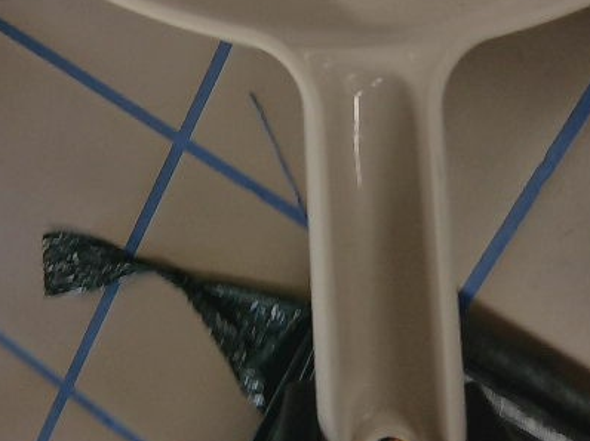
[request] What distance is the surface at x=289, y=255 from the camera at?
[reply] The camera is 51.4 cm from the surface at x=289, y=255.
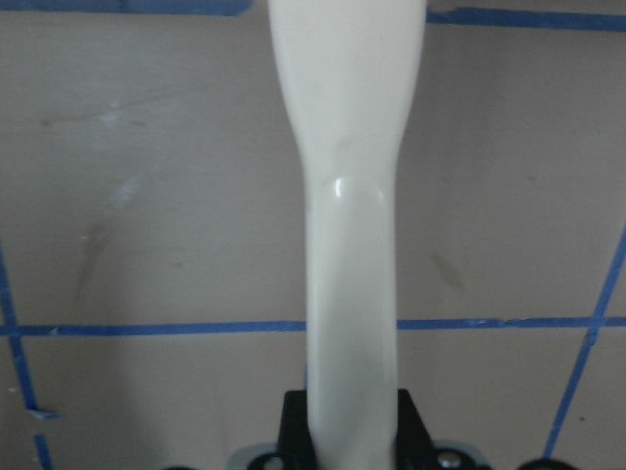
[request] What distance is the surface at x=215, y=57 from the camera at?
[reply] The camera is 31.7 cm from the surface at x=215, y=57.
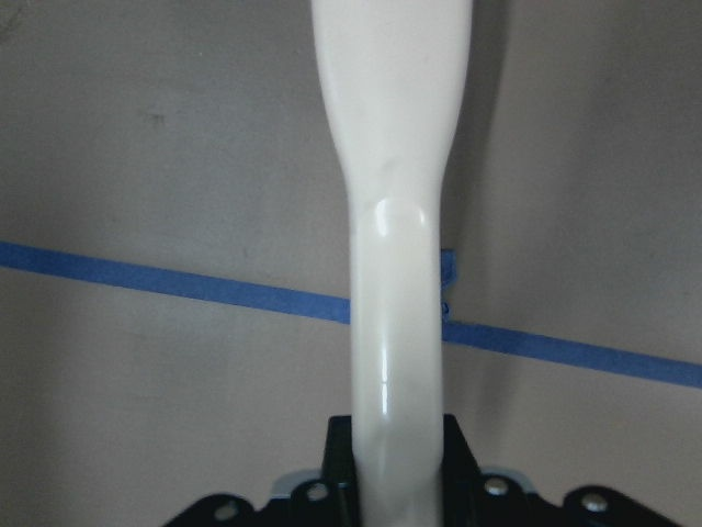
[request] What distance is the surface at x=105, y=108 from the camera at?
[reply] The camera is 17.8 cm from the surface at x=105, y=108.
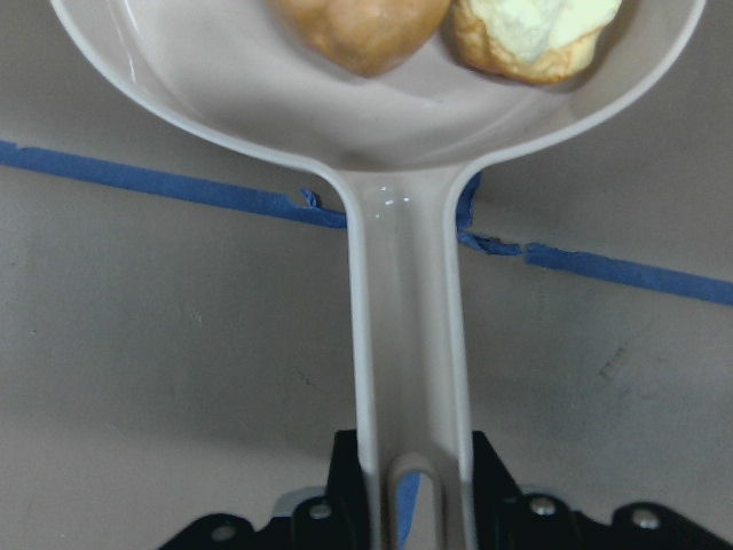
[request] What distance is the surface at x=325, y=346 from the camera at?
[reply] The camera is 22.1 cm from the surface at x=325, y=346.
